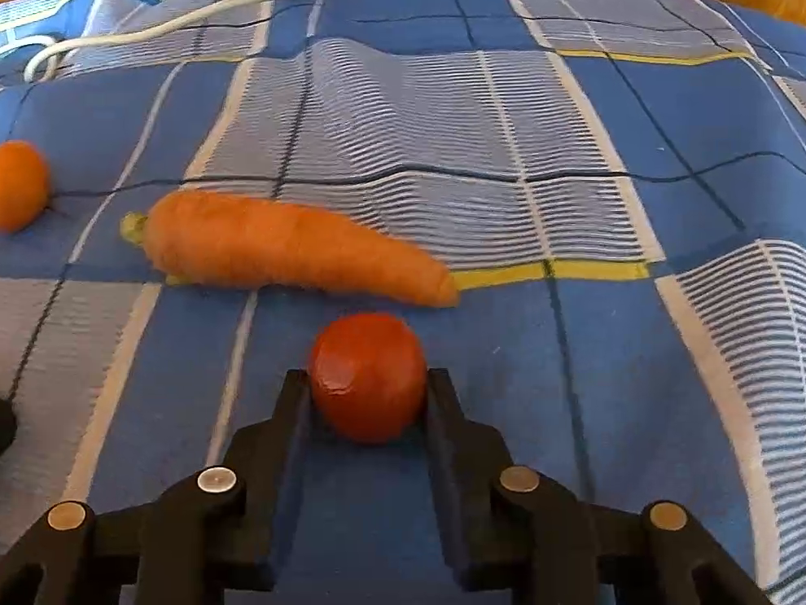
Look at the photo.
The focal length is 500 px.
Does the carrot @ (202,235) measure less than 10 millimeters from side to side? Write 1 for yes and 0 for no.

0

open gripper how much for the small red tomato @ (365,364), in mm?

26

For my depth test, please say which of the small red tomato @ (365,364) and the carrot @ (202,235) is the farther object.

carrot

